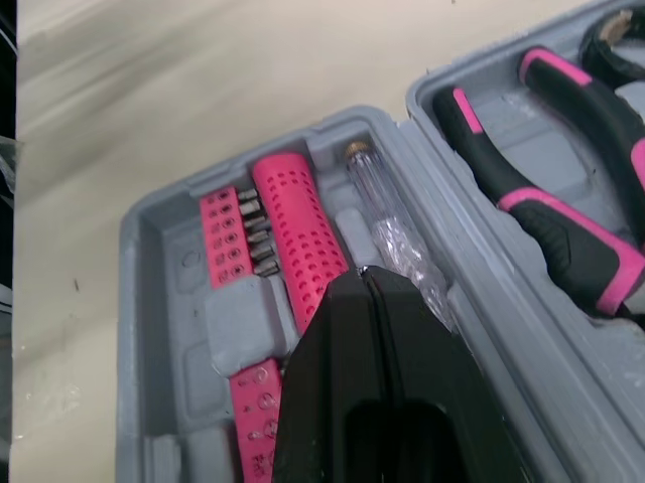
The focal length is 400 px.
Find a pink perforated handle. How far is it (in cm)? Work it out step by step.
Pixel: (309, 252)
Endpoints: (278, 247), (332, 231)
Size in pixels = √((332 - 278)² + (247 - 231)²) = 56 px
Physical size ≈ 2.0 cm
Distance from the camera = focal length · physical size / size in pixels = 400 · 2.0 / 56 = 14.3 cm
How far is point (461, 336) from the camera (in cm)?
11.4
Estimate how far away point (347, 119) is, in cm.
16.4
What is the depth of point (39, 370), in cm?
16.4
